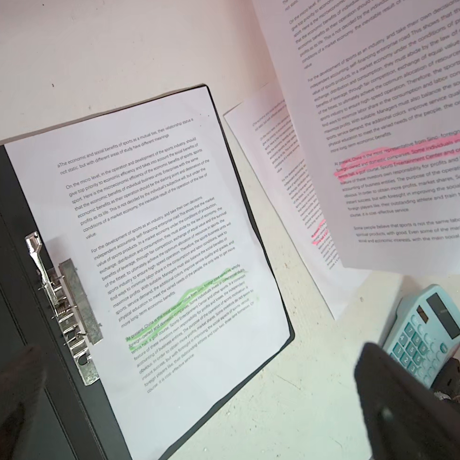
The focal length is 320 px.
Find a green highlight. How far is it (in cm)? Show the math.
Pixel: (146, 336)
Edges: (129, 345), (231, 269)
Size in pixels = sqrt((231 - 129)**2 + (345 - 269)**2) = 127 px
Real size ~ 12.7 cm
Depth = focal length * real size / size in pixels = 320 * 12.7 / 127 = 32.0 cm
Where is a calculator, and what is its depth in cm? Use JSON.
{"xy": [428, 331], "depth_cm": 48.2}
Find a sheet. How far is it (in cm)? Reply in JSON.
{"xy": [403, 8], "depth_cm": 23.4}
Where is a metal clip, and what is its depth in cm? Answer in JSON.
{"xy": [64, 290], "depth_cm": 27.0}
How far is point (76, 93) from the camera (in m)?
0.293
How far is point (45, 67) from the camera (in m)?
0.282
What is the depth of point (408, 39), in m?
0.238
